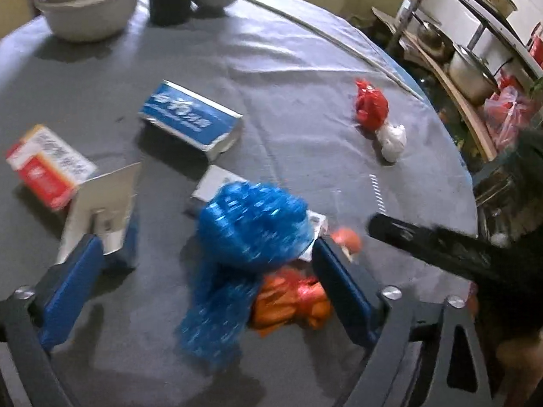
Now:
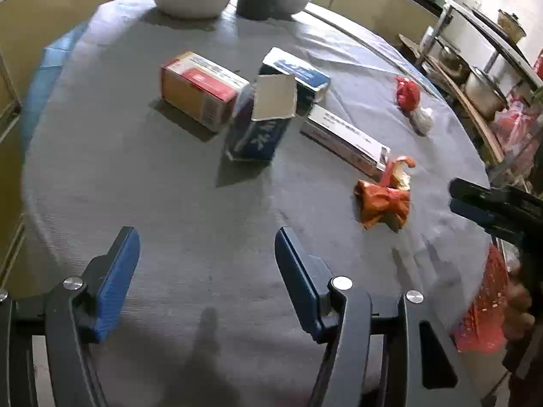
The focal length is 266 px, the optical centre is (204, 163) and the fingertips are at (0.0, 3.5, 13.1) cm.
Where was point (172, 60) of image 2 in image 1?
[16, 145]
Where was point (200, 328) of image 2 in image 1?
out of view
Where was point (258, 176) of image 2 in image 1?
[120, 288]
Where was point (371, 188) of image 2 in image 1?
[269, 298]
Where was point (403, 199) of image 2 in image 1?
[319, 301]
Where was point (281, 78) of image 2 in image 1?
[110, 178]
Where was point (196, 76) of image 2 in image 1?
[33, 171]
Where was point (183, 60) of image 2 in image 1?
[28, 143]
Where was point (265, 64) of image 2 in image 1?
[140, 115]
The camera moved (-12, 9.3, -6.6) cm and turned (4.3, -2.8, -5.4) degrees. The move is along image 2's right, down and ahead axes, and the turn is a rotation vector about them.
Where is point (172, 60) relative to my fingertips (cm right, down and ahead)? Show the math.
In image 1: (16, 145)
Lens distortion: too large to triangulate
Depth: about 26.6 cm
Right of the camera: about -3.4 cm
Down from the camera: about -11.0 cm
From the fingertips = (right, down, depth) - fingertips = (-3.4, -11.0, 26.6) - (0.0, 3.5, 13.1) = (-3.4, -14.5, 13.5) cm
Would the fingertips close on that exact spot? no
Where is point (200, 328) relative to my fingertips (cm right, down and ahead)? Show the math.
In image 1: out of view, so can't triangulate
Depth: about 16.1 cm
Right of the camera: about -0.3 cm
Down from the camera: about 11.6 cm
From the fingertips = (right, down, depth) - fingertips = (-0.3, 11.6, 16.1) - (0.0, 3.5, 13.1) = (-0.3, 8.1, 3.0) cm
Would the fingertips close on that exact spot? no
